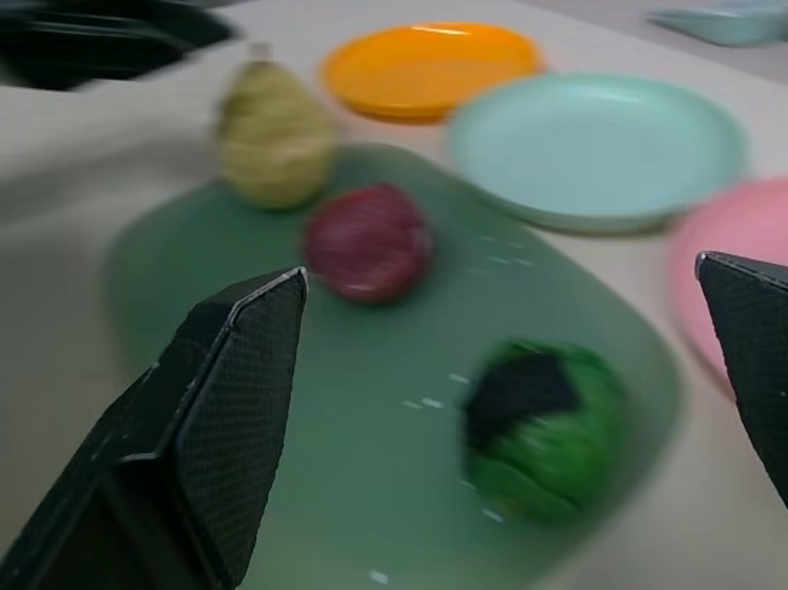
Operator: Can the hand, opened 5 centimeters, get around the pale yellow pear? Answer yes or no.
Robot: no
